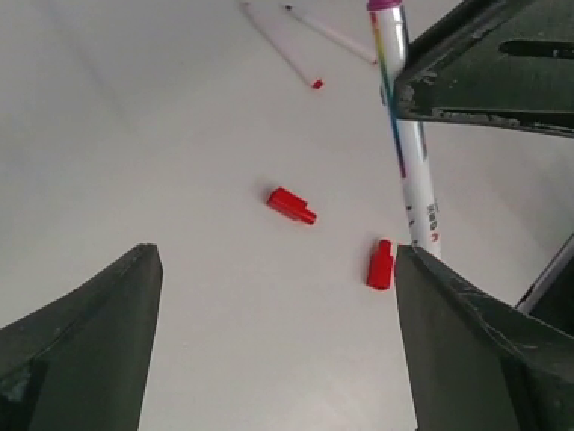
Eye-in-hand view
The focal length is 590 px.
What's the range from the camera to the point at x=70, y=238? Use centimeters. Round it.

34 centimeters, roughly.

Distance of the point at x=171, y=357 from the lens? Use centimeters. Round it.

35 centimeters from the camera.

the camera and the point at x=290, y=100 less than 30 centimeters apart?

no

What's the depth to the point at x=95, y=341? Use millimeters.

Estimated at 99 millimeters.

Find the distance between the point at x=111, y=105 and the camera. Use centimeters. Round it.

It's roughly 37 centimeters from the lens.

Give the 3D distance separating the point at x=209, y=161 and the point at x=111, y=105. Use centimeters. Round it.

Just about 7 centimeters.

